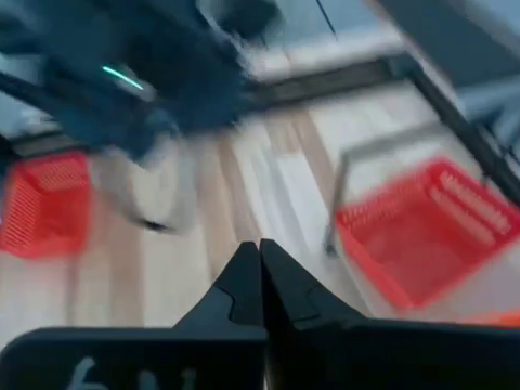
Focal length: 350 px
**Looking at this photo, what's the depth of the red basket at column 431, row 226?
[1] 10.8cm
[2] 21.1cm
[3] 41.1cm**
3

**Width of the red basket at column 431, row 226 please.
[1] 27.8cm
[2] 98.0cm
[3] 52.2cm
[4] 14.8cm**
4

